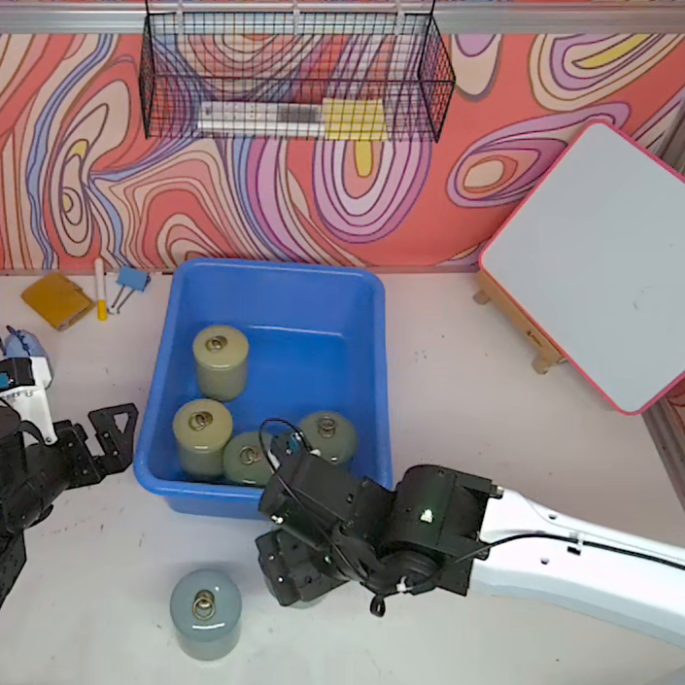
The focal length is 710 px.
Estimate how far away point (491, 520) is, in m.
0.488
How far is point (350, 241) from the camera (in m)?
1.225
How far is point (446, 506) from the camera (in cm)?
50.2
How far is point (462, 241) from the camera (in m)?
1.214
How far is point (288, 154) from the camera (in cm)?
110.1
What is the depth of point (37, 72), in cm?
98.7
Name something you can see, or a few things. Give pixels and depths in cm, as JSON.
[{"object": "wooden easel stand", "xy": [491, 289], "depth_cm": 113.2}, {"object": "blue binder clip", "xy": [129, 280], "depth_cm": 120.9}, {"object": "yellow square pad", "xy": [56, 298], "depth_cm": 118.0}, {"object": "white board pink frame", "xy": [635, 288], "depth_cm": 97.8}, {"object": "clear tube in basket", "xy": [264, 119], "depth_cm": 83.6}]
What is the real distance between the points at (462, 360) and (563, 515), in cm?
64.9
